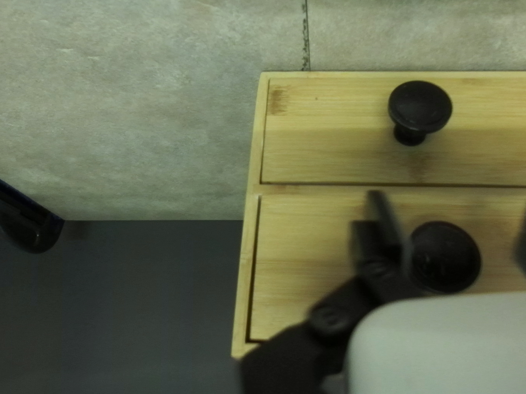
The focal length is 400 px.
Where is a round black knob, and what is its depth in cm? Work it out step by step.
Pixel: (420, 102)
Opposite edges: (391, 118), (451, 103)
Size in pixels = √((451 − 391)² + (118 − 103)²) = 62 px
Real size ≈ 2.8 cm
Distance from the camera = focal length × real size ÷ size in pixels = 400 × 2.8 ÷ 62 = 18.1 cm
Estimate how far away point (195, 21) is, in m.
0.211
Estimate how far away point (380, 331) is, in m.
0.075
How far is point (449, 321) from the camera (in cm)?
7.6
